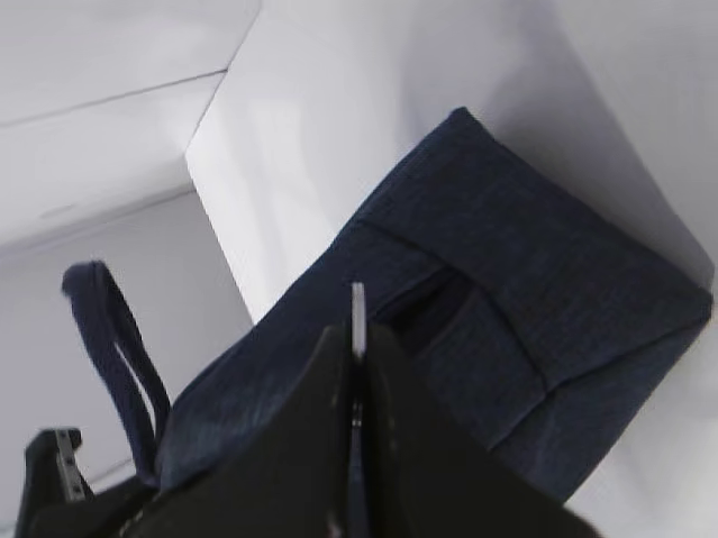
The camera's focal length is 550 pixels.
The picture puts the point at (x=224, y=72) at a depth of 23.0 inches.
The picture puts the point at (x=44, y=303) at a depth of 39.6 inches.
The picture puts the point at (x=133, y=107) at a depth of 22.9 inches.
